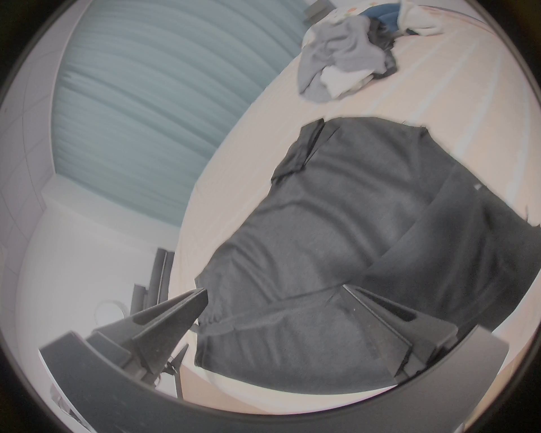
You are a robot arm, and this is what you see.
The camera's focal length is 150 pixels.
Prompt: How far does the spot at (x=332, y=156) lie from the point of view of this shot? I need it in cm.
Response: 20.0

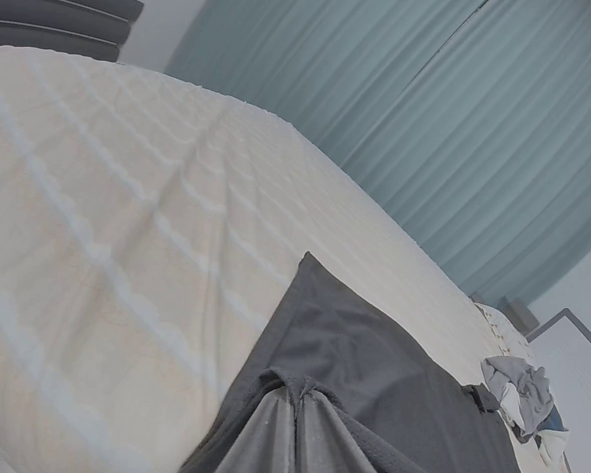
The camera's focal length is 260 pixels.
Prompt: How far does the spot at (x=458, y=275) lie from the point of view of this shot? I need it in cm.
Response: 161.8

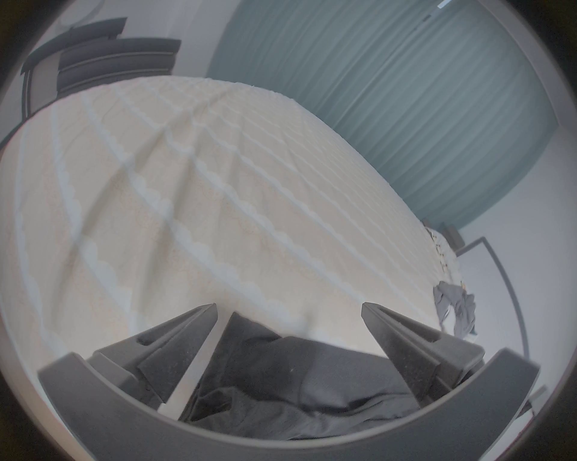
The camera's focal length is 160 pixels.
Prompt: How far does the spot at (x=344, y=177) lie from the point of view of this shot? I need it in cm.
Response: 43.9

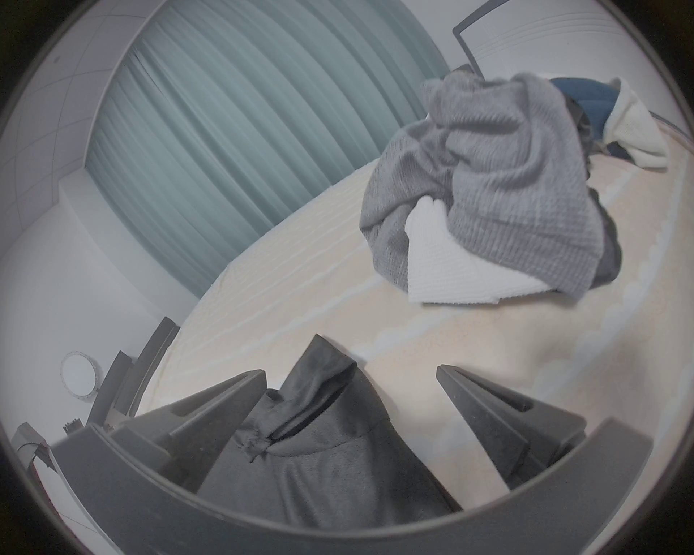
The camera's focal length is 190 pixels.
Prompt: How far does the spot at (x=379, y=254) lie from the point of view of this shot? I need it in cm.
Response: 18.3

